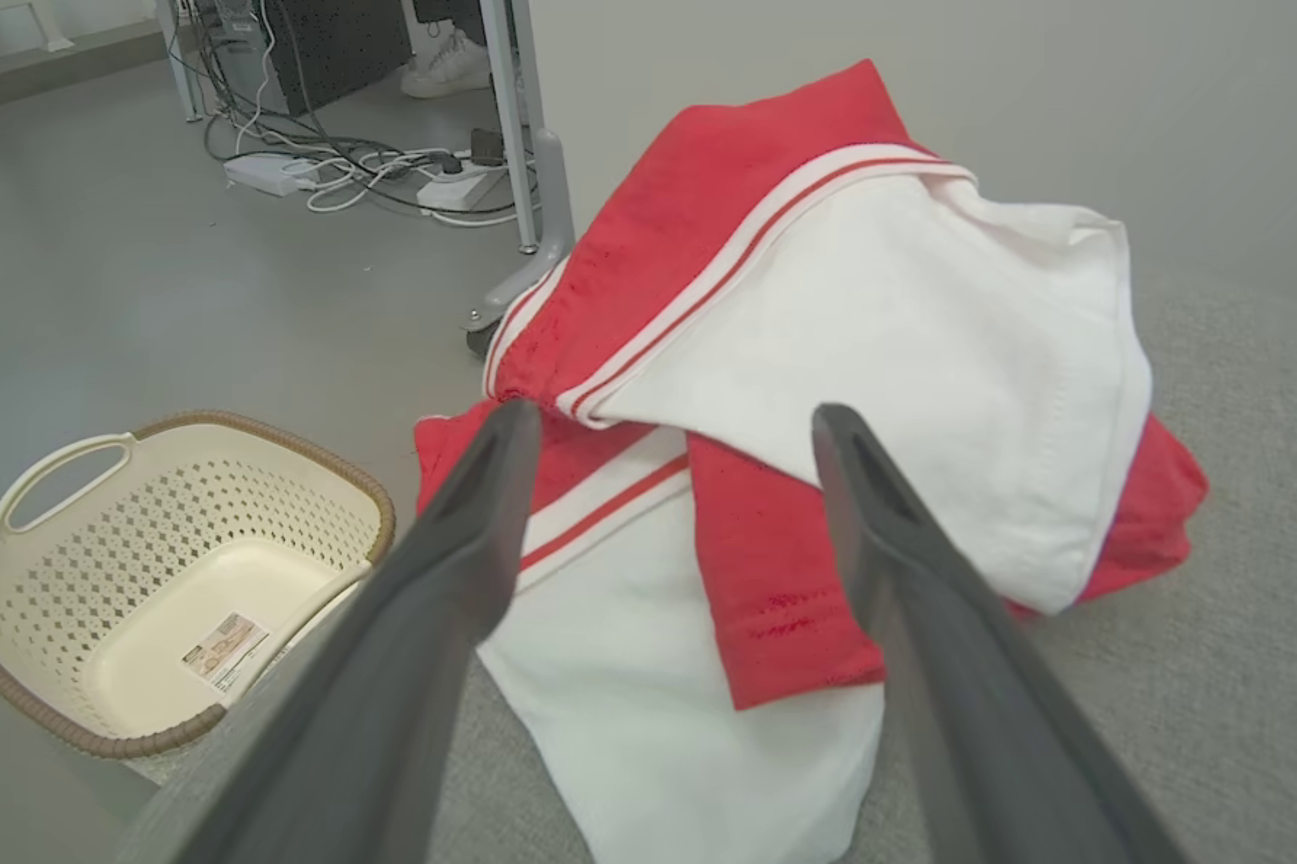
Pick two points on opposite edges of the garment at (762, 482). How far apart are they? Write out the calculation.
Real span: about 20.2 cm
Edge pixels: (508, 701), (1082, 207)
Span in the image = sqrt((1082 - 508)^2 + (701 - 207)^2) = 757 px
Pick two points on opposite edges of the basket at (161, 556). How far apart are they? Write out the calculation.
Real span: about 28.3 cm
Edge pixels: (11, 704), (288, 433)
Span in the image = sqrt((288 - 11)^2 + (704 - 433)^2) = 388 px
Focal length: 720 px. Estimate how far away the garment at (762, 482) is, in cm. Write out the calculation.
Distance = focal length * real span / span in the image = 720 * 20.2 / 757 = 19.2 cm
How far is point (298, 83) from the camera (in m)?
1.622
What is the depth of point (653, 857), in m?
0.157
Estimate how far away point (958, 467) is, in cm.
16.0
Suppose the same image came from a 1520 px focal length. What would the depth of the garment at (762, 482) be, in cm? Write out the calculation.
Distance = focal length * real span / span in the image = 1520 * 20.2 / 757 = 40.6 cm
